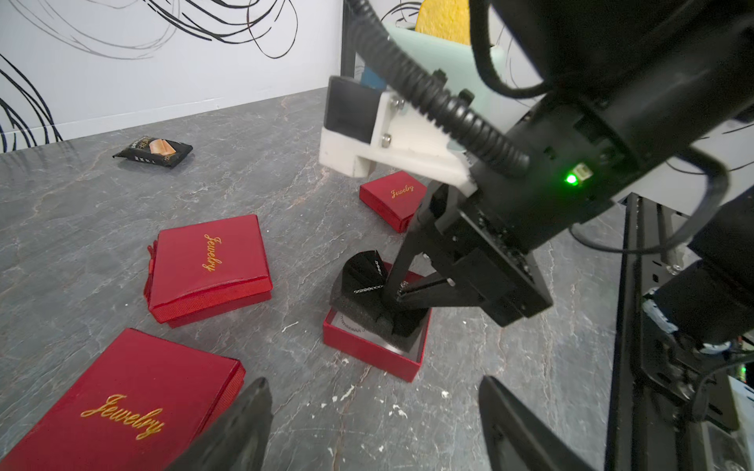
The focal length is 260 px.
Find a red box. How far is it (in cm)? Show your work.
Location: (208, 265)
Edge pixels: (194, 224), (213, 315)
Size in the image = √((213 − 194)² + (315 − 224)²) = 93 px
Physical size ≈ 8.5 cm
Depth = focal length × physical size ÷ size in the image = 260 × 8.5 ÷ 93 = 23.8 cm
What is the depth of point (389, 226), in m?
0.348
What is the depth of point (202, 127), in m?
0.465
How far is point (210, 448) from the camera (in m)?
0.063
